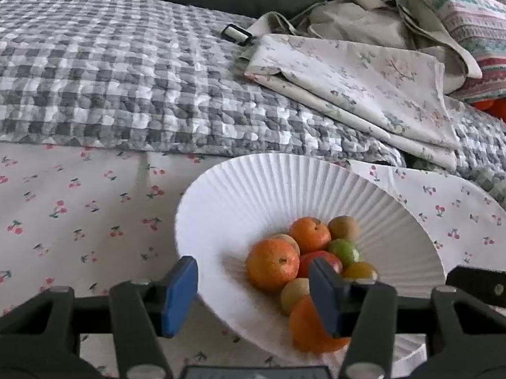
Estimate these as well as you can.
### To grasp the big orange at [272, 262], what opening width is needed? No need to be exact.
37mm.

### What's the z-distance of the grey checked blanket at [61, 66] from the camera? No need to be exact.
355mm.

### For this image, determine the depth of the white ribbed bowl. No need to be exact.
310mm.

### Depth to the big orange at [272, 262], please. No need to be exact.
240mm.

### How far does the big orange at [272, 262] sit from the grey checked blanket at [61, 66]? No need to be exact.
306mm.

